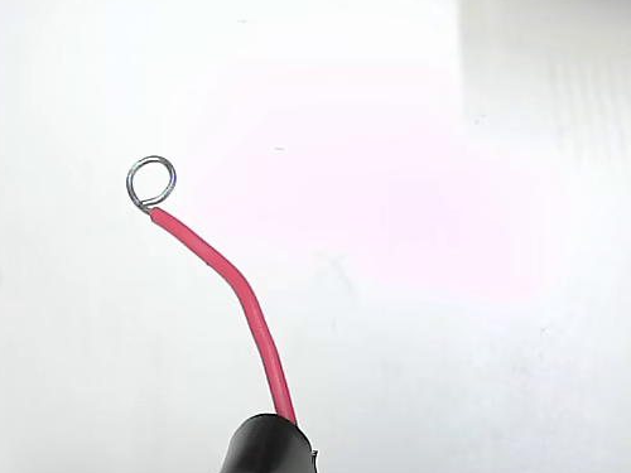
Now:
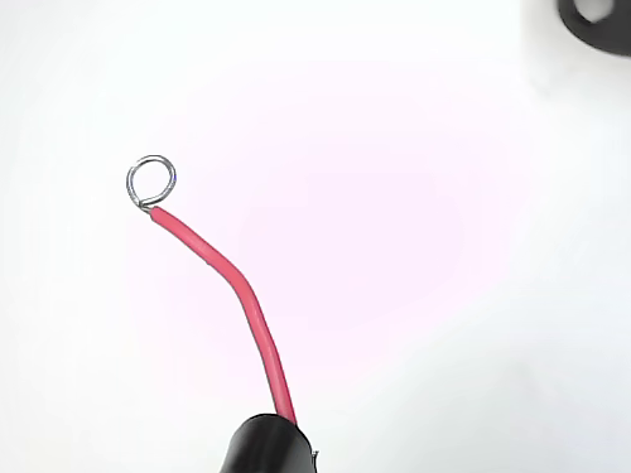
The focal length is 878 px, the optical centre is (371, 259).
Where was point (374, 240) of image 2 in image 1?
[161, 131]
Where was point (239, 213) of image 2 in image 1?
[23, 113]
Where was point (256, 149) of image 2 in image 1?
[43, 47]
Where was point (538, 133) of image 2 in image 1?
[338, 15]
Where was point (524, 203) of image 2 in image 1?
[323, 86]
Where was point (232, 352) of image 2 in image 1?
[15, 259]
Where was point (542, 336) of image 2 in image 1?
[346, 225]
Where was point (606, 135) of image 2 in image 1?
[414, 16]
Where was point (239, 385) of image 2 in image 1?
[22, 294]
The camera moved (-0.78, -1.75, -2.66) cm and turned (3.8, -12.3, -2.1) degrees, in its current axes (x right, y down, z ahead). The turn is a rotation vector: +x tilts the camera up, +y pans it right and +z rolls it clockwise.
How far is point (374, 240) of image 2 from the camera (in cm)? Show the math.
Same point in image 1: (161, 131)
Lens distortion: too large to triangulate
Estimated depth ≈ 31.1 cm
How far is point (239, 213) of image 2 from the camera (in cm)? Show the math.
Same point in image 1: (23, 113)
Lens distortion: too large to triangulate
Estimated depth ≈ 32.4 cm
